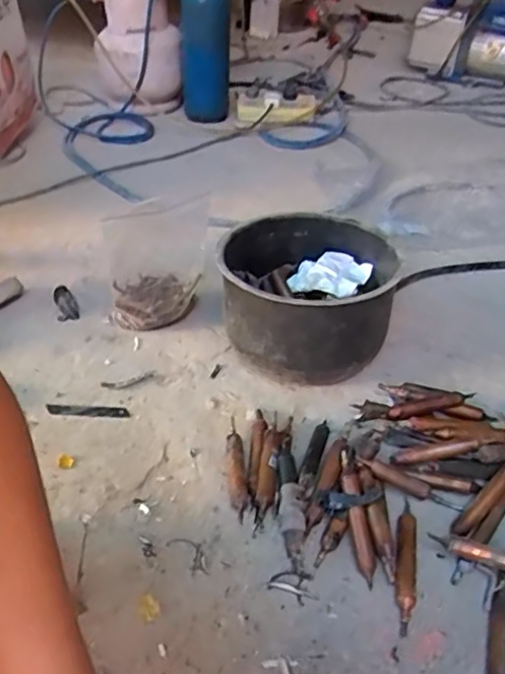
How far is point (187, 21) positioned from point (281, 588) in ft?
4.132

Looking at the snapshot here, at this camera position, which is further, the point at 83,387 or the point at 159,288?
the point at 159,288

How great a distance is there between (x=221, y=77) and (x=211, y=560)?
3.872 feet

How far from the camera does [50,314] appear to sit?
0.901 m

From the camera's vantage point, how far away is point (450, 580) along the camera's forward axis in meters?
0.601

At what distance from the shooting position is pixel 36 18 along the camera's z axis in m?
1.644

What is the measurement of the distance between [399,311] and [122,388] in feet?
1.387

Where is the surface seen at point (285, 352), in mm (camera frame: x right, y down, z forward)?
(39, 20, 751)

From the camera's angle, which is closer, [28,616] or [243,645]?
[28,616]

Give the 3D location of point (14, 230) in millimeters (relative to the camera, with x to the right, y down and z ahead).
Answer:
(-411, -181, 1105)

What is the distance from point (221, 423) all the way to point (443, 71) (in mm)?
1450

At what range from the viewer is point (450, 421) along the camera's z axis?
741mm

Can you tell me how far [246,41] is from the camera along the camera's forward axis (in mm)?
2033

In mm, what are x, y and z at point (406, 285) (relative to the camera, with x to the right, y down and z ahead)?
(238, -77, 983)

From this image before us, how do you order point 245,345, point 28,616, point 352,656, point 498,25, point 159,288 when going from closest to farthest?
point 28,616, point 352,656, point 245,345, point 159,288, point 498,25

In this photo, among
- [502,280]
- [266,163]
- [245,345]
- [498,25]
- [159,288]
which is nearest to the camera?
[245,345]

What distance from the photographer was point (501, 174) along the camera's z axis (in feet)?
4.380

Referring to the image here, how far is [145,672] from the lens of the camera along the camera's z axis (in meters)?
0.516

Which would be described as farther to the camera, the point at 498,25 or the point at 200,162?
the point at 498,25

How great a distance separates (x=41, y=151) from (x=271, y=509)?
3.238 ft

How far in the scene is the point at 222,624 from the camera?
0.555 meters

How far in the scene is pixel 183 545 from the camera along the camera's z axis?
2.022 ft

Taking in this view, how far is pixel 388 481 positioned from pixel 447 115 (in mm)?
1222
